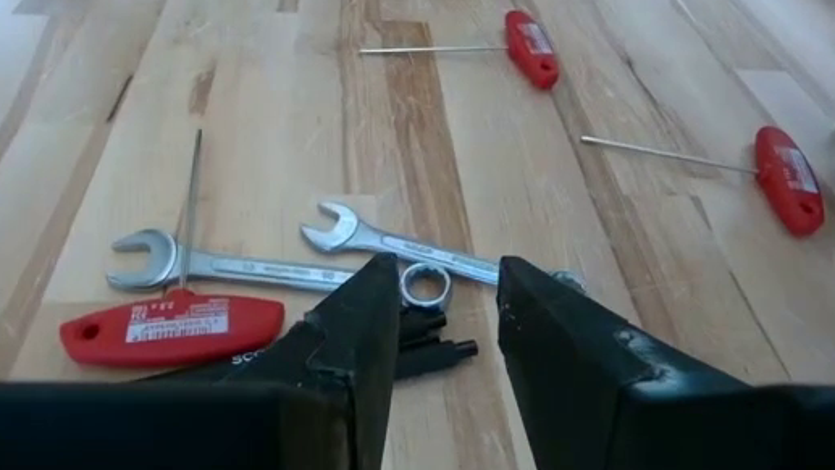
> The silver wrench at pixel (351, 236): which way does the thin metal rod at pixel (588, 139) have to move to get there, right or left?
Left.
> Will the fingertips go beyond the silver wrench at pixel (351, 236) if the gripper is pushed forward 30 centimeters?
Yes.
> To reach the silver wrench at pixel (351, 236) in this image, which way should the thin metal rod at pixel (588, 139) go vertically?
Down.
